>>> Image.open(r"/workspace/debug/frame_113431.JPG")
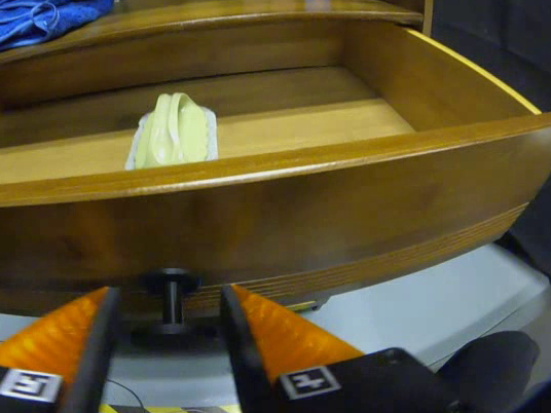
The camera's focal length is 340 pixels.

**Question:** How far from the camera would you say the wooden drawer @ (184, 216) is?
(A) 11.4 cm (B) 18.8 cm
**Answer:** A

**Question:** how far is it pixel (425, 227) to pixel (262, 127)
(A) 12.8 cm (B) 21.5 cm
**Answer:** B

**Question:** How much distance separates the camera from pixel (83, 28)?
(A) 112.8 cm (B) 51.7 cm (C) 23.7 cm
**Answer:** C

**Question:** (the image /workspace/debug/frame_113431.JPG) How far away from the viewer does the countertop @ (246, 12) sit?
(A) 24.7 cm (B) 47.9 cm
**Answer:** A

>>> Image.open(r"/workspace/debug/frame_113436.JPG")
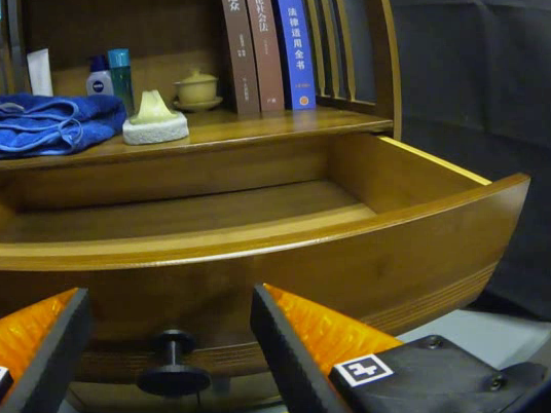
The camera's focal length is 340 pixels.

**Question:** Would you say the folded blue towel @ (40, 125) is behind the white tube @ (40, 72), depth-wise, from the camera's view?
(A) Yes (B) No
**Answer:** B

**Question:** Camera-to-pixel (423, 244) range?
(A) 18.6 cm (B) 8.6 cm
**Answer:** A

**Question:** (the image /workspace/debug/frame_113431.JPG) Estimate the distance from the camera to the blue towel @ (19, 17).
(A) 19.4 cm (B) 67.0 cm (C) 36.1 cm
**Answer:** A

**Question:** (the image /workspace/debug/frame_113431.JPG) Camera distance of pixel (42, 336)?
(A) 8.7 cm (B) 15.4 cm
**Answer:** A

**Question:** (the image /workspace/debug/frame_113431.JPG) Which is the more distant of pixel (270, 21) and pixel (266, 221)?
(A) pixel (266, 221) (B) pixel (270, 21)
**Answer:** B

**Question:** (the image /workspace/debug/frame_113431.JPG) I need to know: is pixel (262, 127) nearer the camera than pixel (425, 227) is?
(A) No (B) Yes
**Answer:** A

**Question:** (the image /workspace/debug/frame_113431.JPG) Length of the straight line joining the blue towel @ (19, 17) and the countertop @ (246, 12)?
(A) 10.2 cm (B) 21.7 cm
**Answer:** B

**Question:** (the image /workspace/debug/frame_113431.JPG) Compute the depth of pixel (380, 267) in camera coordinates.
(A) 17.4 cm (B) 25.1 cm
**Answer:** A

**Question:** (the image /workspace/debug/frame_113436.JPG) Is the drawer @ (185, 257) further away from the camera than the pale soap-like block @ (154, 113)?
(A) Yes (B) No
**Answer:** B

